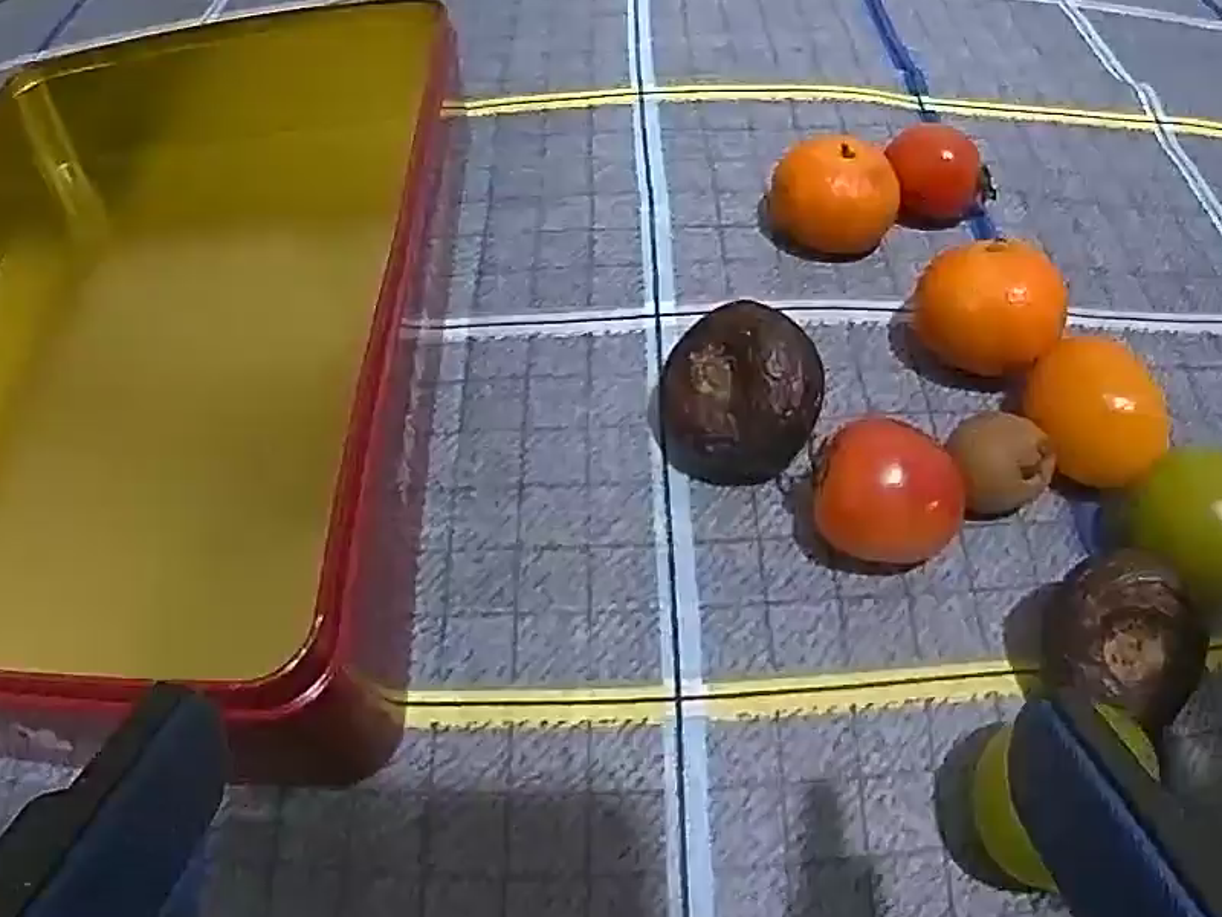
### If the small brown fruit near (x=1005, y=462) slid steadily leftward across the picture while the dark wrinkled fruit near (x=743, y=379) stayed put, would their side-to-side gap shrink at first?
Yes

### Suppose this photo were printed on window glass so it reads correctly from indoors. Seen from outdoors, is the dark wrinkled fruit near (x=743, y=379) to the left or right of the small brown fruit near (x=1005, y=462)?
Right

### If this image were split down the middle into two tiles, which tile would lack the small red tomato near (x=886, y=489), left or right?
Left

